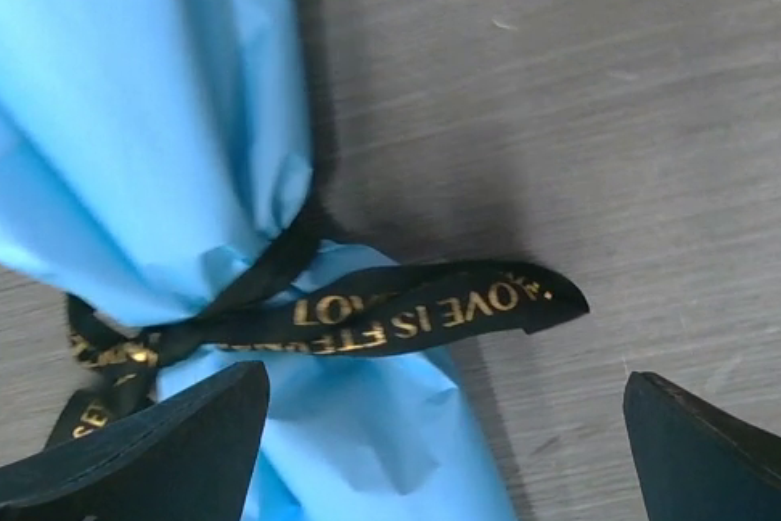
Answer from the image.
how much to nudge the hand left or right for the black gold-lettered ribbon
Use millimeters. Use signs: + is right. -> -14
Give me the range from the camera to the black gold-lettered ribbon. Use millimeters. -> 207
Is the separation between the blue wrap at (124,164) and the tool tip below 200 mm? -> Yep.
